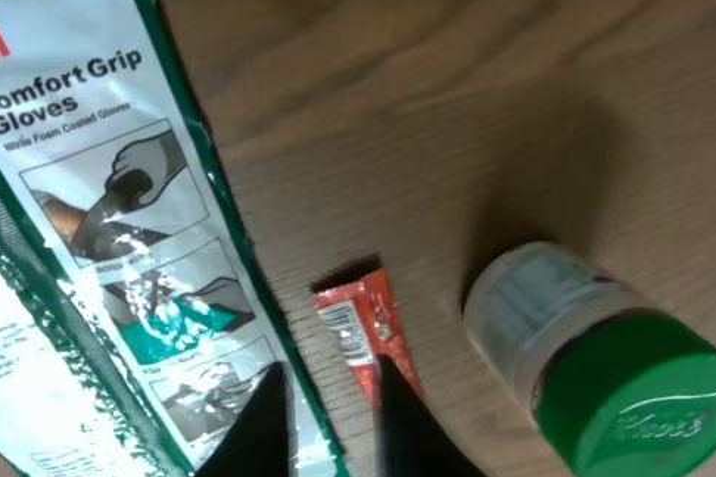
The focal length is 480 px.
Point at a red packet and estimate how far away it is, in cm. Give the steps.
Location: (357, 308)
Edge pixels: (341, 350), (401, 331)
Apparent size = √((401 - 341)² + (350 - 331)²) = 63 px
Real size ≈ 2.9 cm
Depth = focal length × real size / apparent size = 480 × 2.9 / 63 = 22.1 cm
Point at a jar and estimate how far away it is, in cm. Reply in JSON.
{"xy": [628, 390], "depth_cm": 15.4}
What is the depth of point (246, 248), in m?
0.189
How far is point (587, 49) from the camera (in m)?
0.190
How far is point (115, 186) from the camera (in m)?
0.158
